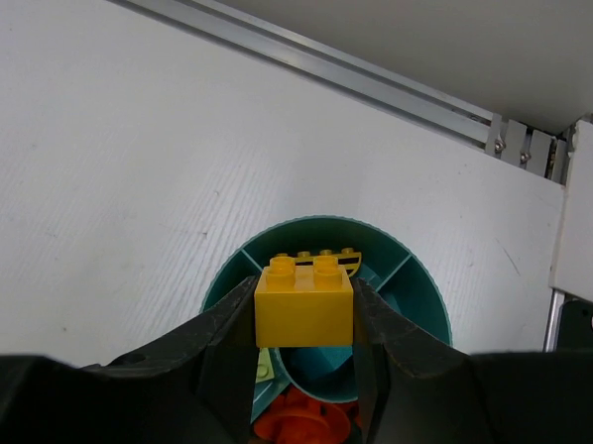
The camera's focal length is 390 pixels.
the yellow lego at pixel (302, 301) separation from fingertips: 0.027 metres.
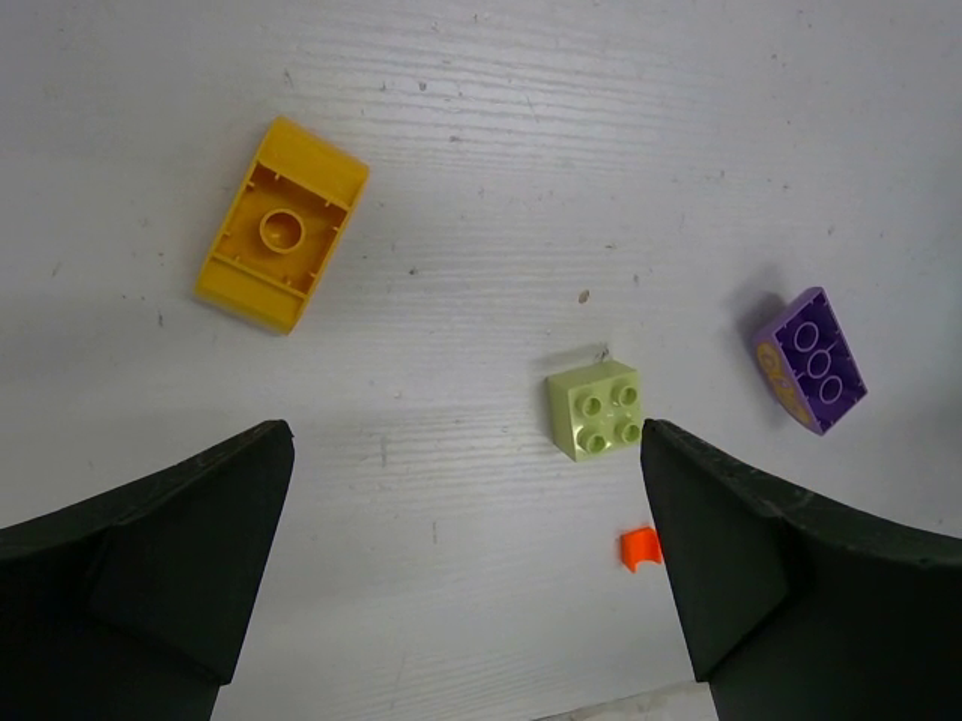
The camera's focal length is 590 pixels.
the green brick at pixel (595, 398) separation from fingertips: 0.089 metres.
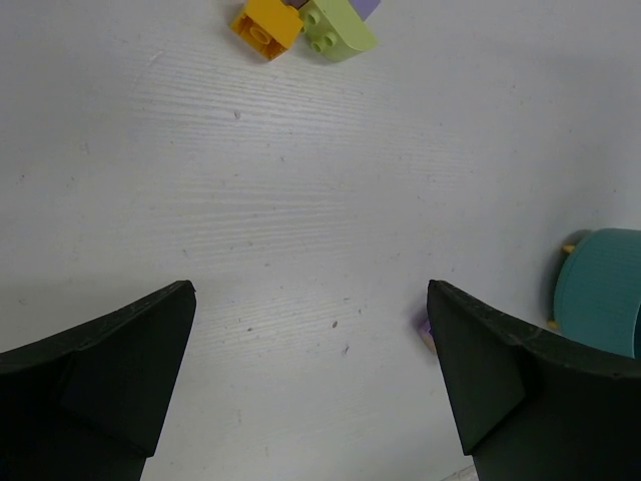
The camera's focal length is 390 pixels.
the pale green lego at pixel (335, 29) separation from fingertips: 0.173 metres.
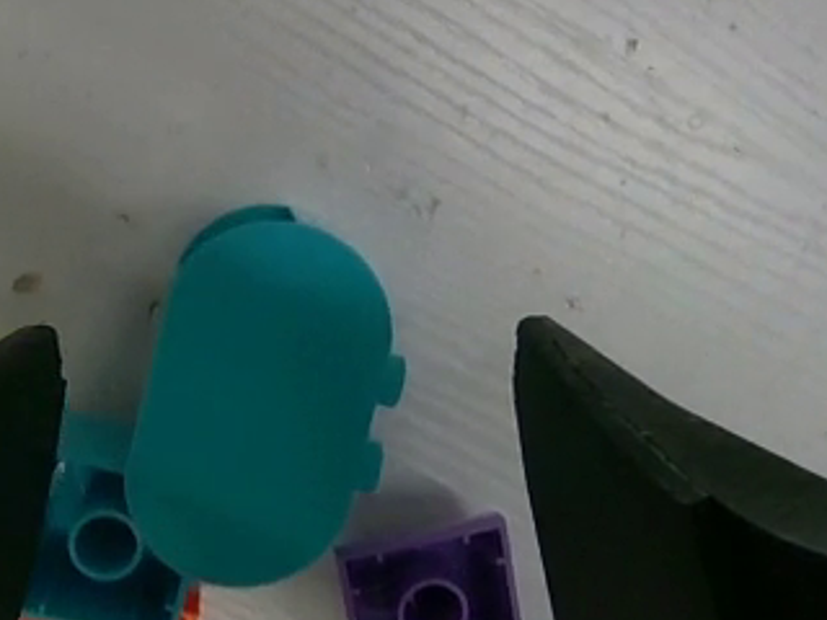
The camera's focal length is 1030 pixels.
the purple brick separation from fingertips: 0.074 metres.
